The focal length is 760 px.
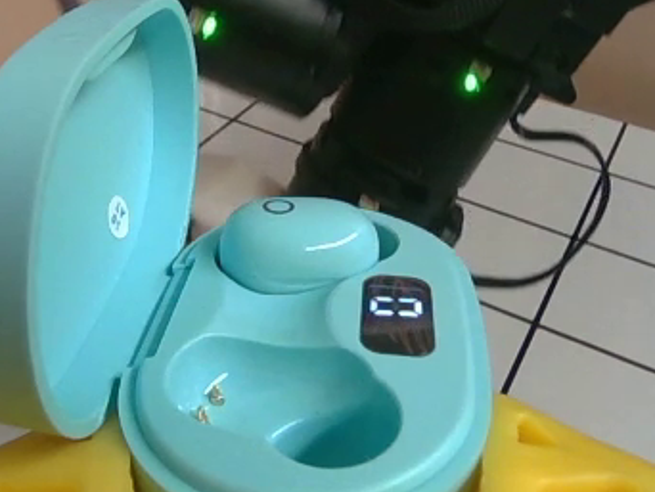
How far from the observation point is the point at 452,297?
0.10 m

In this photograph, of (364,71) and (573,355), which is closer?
(364,71)

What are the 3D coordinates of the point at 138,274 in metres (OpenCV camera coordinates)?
(-0.025, 0.004, 0.101)

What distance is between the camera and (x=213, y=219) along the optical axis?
30.1cm

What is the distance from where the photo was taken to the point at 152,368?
0.271 feet

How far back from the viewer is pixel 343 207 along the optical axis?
0.336 ft

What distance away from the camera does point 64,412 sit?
0.07 meters

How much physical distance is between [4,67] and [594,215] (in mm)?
573

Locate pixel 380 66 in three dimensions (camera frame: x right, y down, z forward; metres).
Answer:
(0.017, -0.059, 0.245)

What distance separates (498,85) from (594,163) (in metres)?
0.44

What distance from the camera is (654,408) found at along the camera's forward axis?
17.76 inches

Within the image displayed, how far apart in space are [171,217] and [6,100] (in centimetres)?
4.9

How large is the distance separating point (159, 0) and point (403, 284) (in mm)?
46

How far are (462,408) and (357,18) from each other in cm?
17.3

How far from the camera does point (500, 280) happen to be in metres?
0.53

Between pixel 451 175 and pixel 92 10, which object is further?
pixel 451 175

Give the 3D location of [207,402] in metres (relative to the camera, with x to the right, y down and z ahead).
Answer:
(-0.013, 0.017, 0.083)

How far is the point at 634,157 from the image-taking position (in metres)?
0.65

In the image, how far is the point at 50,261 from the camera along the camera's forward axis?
8.1 cm

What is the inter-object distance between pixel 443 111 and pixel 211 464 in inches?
7.39

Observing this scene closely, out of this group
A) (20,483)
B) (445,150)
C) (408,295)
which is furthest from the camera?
(445,150)

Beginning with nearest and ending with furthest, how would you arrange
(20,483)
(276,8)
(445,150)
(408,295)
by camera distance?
(20,483)
(408,295)
(276,8)
(445,150)

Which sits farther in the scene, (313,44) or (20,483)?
(313,44)
